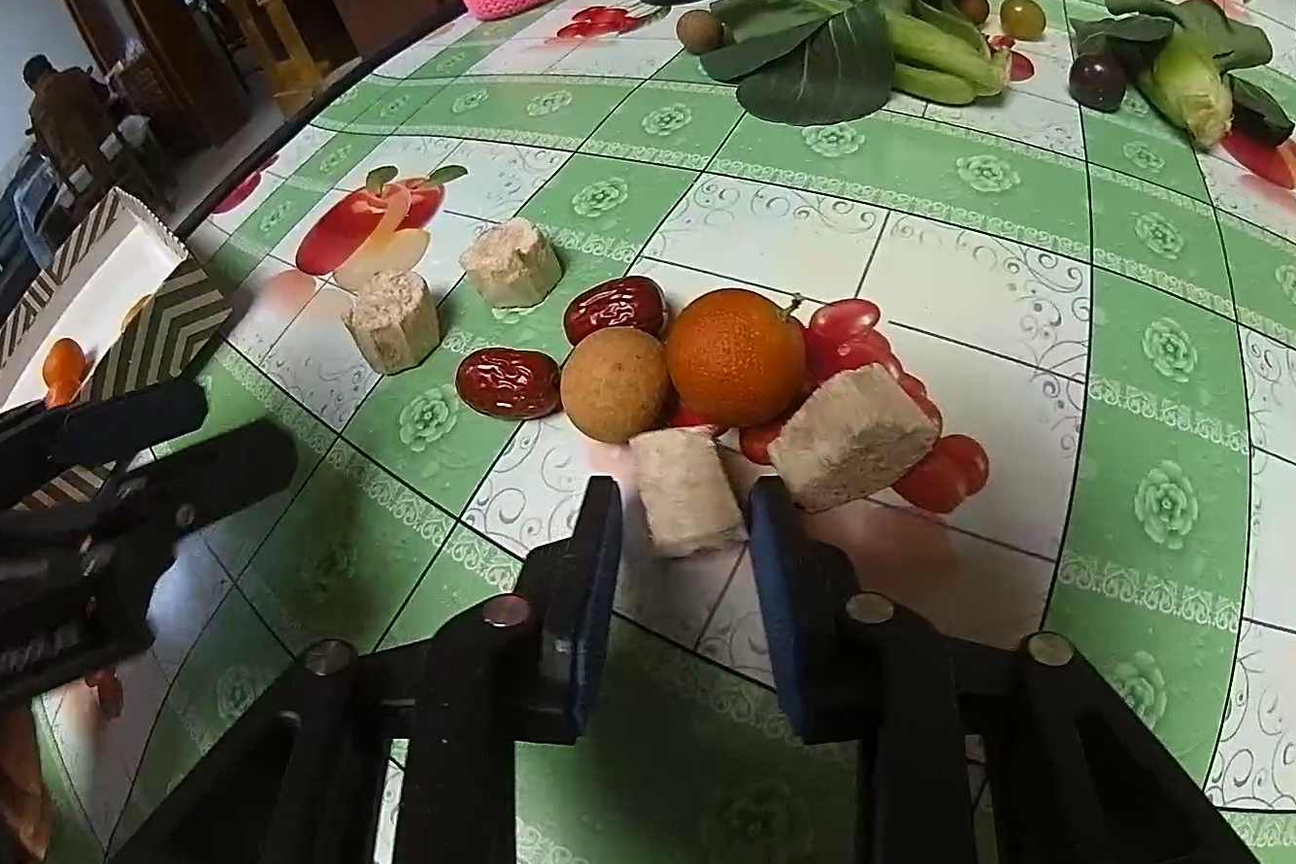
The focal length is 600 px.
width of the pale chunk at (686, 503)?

It's about 18 millimetres across.

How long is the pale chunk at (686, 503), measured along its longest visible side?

I'd guess 26 millimetres.

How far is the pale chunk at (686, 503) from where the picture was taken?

That's 113 millimetres.

